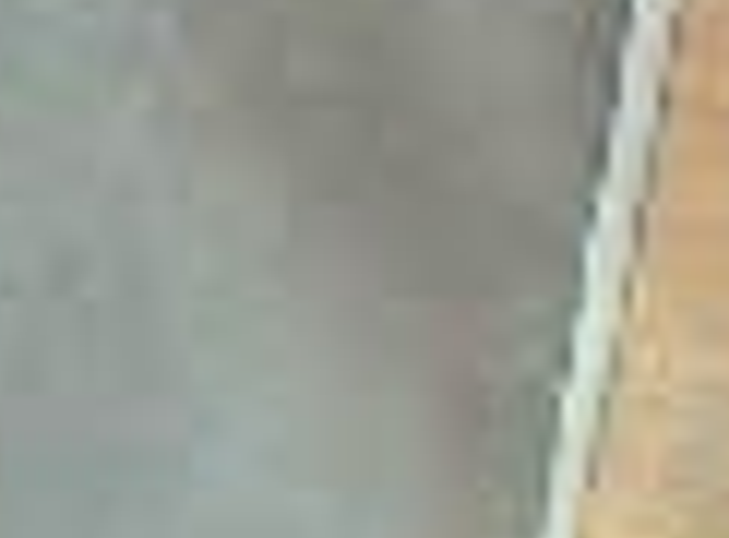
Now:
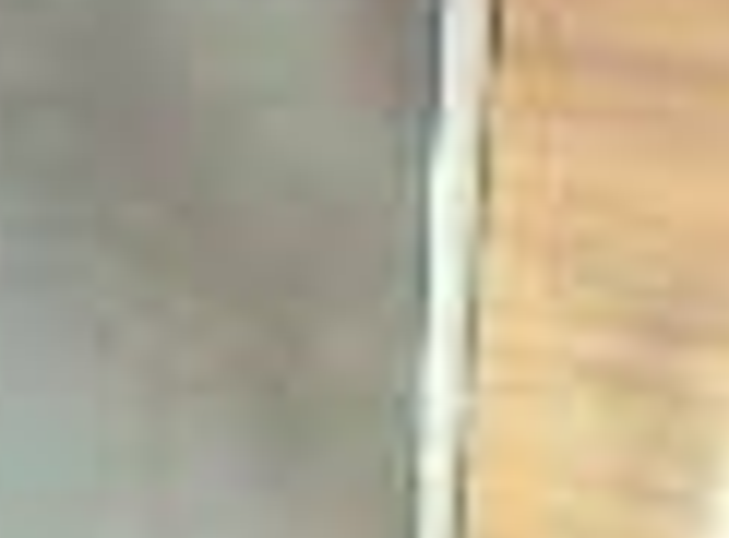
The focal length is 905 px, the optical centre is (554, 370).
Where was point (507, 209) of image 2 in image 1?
[656, 255]
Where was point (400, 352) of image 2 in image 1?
[557, 374]
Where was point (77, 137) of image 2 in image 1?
[342, 135]
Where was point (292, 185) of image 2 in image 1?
[494, 204]
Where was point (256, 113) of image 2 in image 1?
[477, 136]
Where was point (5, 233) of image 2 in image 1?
[273, 211]
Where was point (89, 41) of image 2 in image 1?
[362, 52]
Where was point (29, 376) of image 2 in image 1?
[269, 346]
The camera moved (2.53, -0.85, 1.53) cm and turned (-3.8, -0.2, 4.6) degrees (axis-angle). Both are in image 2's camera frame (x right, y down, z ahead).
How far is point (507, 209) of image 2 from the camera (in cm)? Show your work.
Match in image 1: (656, 255)
Lens distortion: small
Corrected for the turn = (656, 255) rotated by (3.8, 0.2, -4.6) degrees = (648, 185)
Parallax in x = 648 - 507 = 141 px
Pixels from centre = 648 - 554 = 94 px
Depth = (focal length * move right - pixels from centre * move ahead) / parallax = (905 * 2.53 - 94 * 1.53) / 141 = (2289.65 - 143.82) / 141 = 2145.83 / 141 = 15.2 cm
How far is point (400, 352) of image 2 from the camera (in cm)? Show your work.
Match in image 1: (557, 374)
Lens distortion: small
Corrected for the turn = (557, 374) rotated by (3.8, 0.2, -4.6) degrees = (558, 314)
Parallax in x = 558 - 400 = 158 px
Pixels from centre = 558 - 554 = 4 px
Depth = (focal length * move right - pixels from centre * move ahead) / parallax = (905 * 2.53 - 4 * 1.53) / 158 = (2289.65 - 6.12) / 158 = 2283.53 / 158 = 14.5 cm
